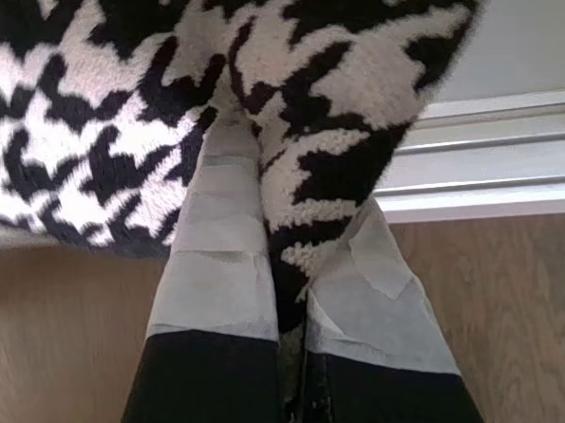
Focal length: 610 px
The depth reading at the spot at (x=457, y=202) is 61.7 cm.
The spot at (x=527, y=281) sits 67.9 cm from the camera.
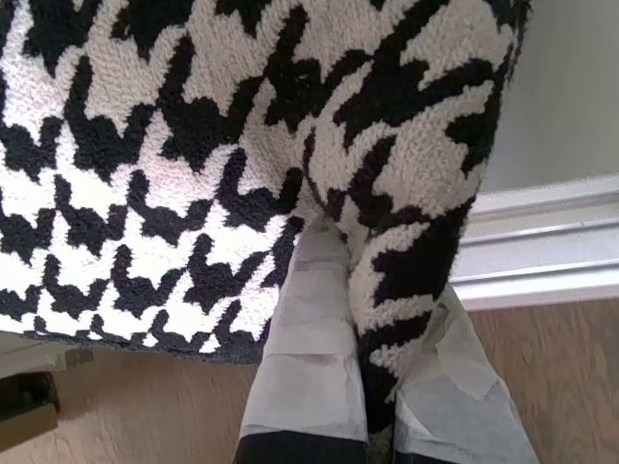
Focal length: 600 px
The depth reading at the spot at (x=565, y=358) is 65.7 cm.
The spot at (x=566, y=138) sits 15.7 cm from the camera.
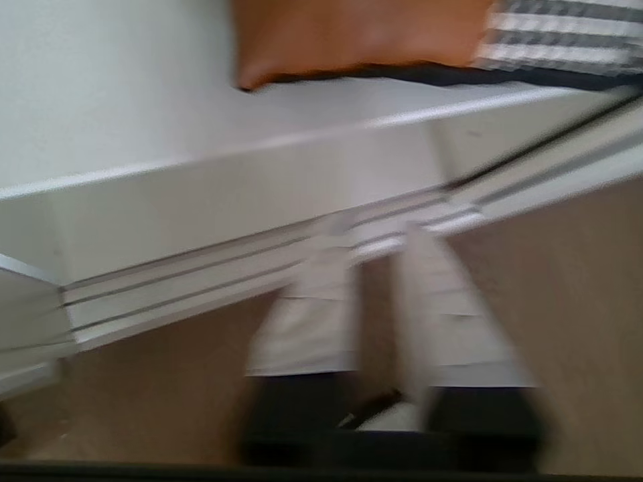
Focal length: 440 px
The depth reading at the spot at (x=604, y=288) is 116.9 cm.
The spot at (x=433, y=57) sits 33.1 cm from the camera.
